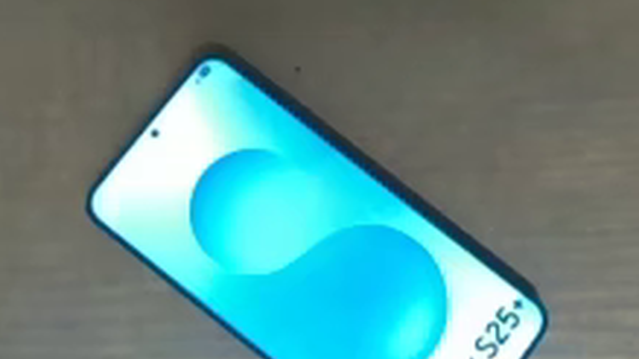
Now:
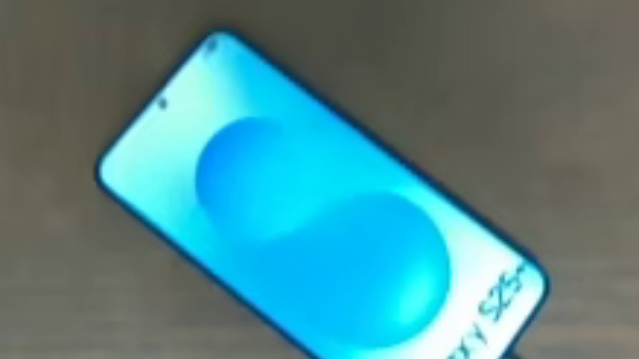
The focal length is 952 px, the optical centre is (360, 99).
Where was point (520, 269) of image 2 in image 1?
[518, 304]
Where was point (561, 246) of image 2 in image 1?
[559, 276]
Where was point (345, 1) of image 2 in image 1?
[342, 20]
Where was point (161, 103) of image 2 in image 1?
[153, 132]
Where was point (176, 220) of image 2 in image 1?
[170, 254]
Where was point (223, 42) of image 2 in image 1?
[216, 68]
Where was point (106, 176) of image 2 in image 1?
[98, 209]
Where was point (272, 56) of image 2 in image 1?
[266, 80]
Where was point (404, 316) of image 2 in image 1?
[400, 352]
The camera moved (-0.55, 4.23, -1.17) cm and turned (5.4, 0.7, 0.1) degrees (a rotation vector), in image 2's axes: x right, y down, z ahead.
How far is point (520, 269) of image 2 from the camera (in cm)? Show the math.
Same point in image 1: (518, 304)
Lens distortion: small
With the camera's turn undone = (518, 304) rotated by (-5.4, -0.7, -0.1) degrees = (510, 399)
Parallax in y = 399 - 269 = 130 px
Pixels from centre = 399 - 99 = 300 px
Depth = (focal length * move down - pixels from centre * move ahead) / parallax = (952 * 4.23 - 300 * (-1.17)) / 130 = (4026.96 - (-351)) / 130 = 4377.96 / 130 = 33.7 cm
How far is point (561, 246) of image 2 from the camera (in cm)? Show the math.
Same point in image 1: (559, 276)
Lens distortion: small
With the camera's turn undone = (559, 276) rotated by (-5.4, -0.7, -0.1) degrees = (552, 370)
Parallax in y = 370 - 246 = 124 px
Pixels from centre = 370 - 99 = 271 px
Depth = (focal length * move down - pixels from centre * move ahead) / parallax = (952 * 4.23 - 271 * (-1.17)) / 124 = (4026.96 - (-317.07)) / 124 = 4344.03 / 124 = 35.0 cm
